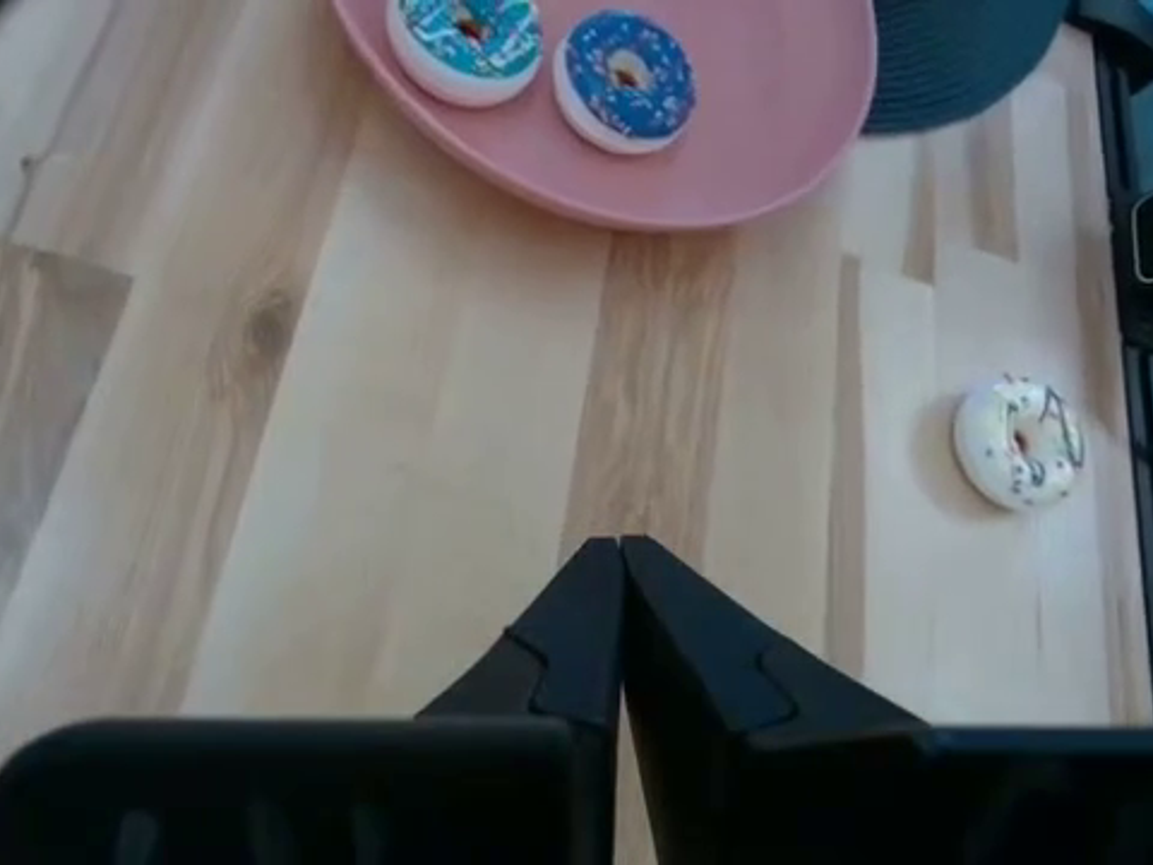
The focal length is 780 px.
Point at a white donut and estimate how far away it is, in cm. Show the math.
Pixel: (1019, 445)
Edges: (994, 382), (1043, 504)
Apparent span = sqrt((1043 - 994)**2 + (504 - 382)**2) = 131 px
Physical span ~ 4.7 cm
Distance = focal length * physical span / apparent span = 780 * 4.7 / 131 = 28.0 cm
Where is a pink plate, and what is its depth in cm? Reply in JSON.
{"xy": [779, 51], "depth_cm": 29.0}
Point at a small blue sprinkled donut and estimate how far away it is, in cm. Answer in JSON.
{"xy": [625, 87], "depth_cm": 25.2}
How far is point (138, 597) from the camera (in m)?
0.19
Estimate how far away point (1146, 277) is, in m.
0.33
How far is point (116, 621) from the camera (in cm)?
18.6
